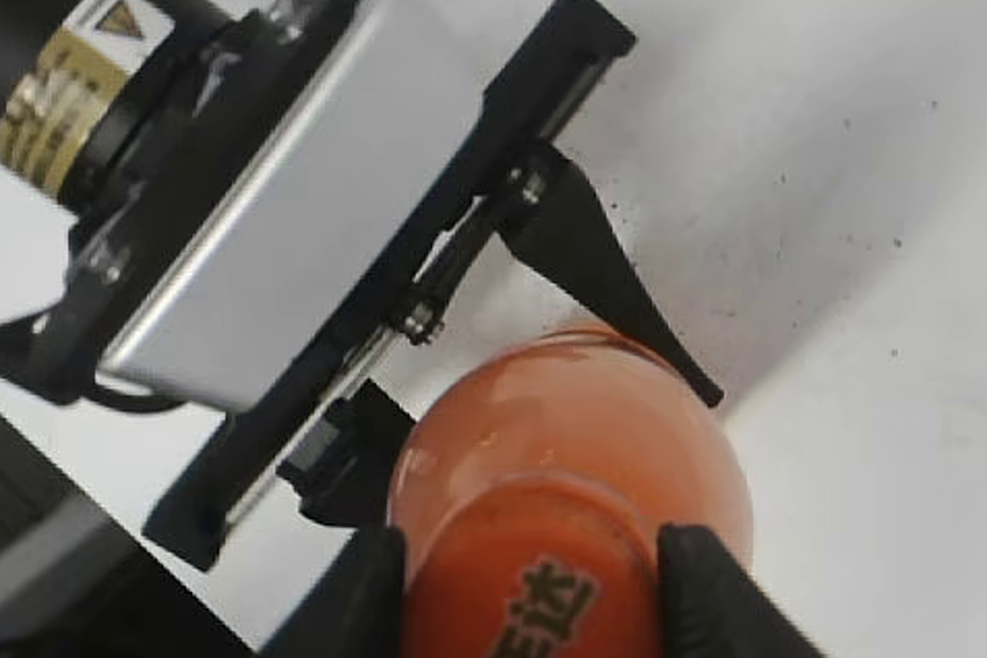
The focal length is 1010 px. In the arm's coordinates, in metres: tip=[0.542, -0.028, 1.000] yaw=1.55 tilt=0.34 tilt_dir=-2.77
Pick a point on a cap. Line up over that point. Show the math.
Cap: pixel (530, 642)
Where the gripper would land: (535, 607)
Error right in the picture ~ 0.001 m
Error up in the picture ~ 0.000 m
Picture right, in the arm's axes = (cos(yaw), sin(yaw)) = (cos(1.55), sin(1.55)) = (0.021, 1.000)
Picture up, in the arm's axes = (-sin(yaw), cos(yaw)) = (-1.000, 0.021)
Move = error right * picture right + error up * picture up = 0.001 * (0.021, 1.000) + 0.000 * (-1.000, 0.021) = (0.000, 0.001) m
New position = tip + move = (0.542, -0.028) + (0.000, 0.001) = (0.542, -0.027) m
Distance to move = sqrt(0.000**2 + 0.001**2) = 0.001 m
Lined up already (within 0.02 m)? 0.001 < 0.02, so yes
